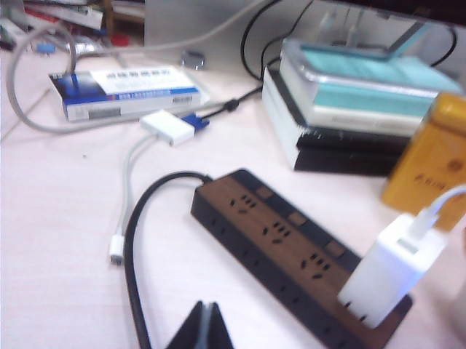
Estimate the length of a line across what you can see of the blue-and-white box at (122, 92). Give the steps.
Actual span ≈ 19.7 cm
Opposite edges: (59, 97), (200, 87)
Span in pixels = sqrt((200 - 59)^2 + (97 - 87)^2) = 141 px
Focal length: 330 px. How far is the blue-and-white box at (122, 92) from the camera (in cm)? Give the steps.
Distance = focal length * actual span / span in pixels = 330 * 19.7 / 141 = 46.1 cm
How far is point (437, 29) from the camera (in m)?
0.602
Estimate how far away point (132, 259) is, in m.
0.272
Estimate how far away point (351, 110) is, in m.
0.428
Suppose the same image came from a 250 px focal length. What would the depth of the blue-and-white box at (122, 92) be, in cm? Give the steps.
Distance = focal length * actual span / span in pixels = 250 * 19.7 / 141 = 34.9 cm
